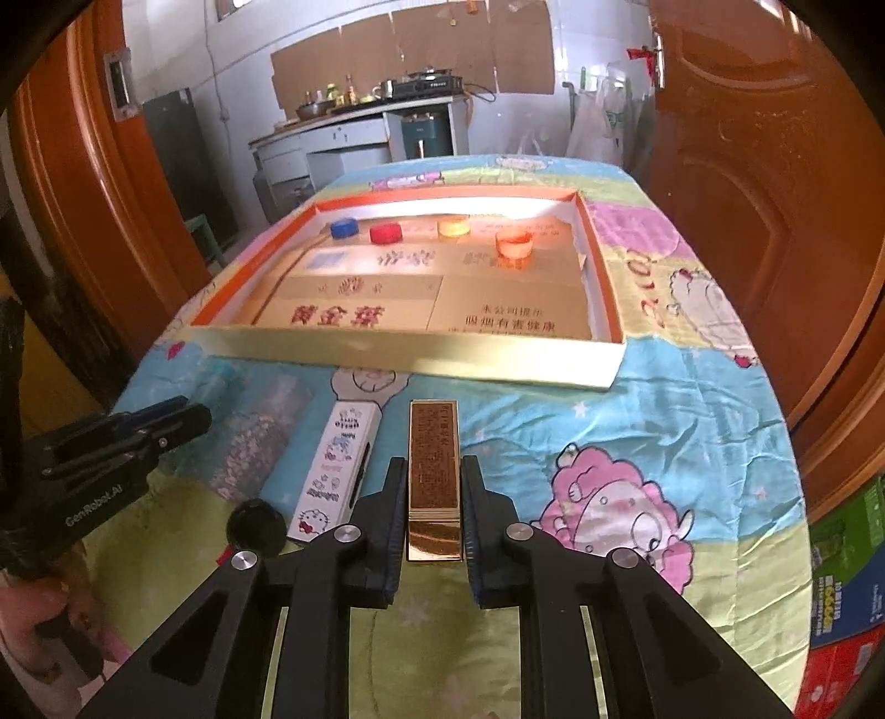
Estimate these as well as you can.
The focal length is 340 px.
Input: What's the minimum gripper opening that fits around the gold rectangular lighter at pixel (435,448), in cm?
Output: 1.6cm, roughly.
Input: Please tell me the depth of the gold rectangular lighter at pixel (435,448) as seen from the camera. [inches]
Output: About 4.6in from the camera.
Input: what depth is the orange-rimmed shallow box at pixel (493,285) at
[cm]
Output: Close to 23.3cm.
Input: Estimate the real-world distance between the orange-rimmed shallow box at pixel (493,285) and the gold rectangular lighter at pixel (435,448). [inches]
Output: About 6.0in apart.
